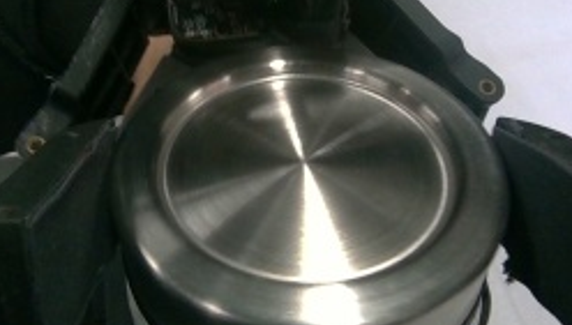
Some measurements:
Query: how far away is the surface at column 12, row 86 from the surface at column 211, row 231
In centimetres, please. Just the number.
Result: 25.5
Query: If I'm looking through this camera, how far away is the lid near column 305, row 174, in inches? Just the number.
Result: 3.3
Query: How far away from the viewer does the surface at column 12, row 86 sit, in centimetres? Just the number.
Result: 27.8
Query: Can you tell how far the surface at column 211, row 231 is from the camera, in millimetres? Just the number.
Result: 76
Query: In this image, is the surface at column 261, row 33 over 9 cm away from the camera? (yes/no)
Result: Yes.
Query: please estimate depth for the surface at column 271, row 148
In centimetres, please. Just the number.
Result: 8.7
